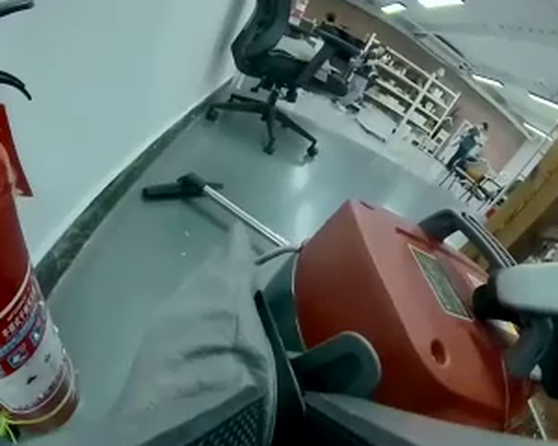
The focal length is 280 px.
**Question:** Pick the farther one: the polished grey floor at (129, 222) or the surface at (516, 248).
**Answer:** The surface at (516, 248)

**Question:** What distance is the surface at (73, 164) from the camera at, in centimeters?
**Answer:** 43.9 cm

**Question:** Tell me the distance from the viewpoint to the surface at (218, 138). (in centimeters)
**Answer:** 131.8 cm

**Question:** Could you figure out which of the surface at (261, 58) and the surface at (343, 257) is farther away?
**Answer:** The surface at (261, 58)

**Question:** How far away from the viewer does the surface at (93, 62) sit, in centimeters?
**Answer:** 38.3 cm

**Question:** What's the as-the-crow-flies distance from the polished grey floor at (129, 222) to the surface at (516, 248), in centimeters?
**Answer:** 120.0 cm

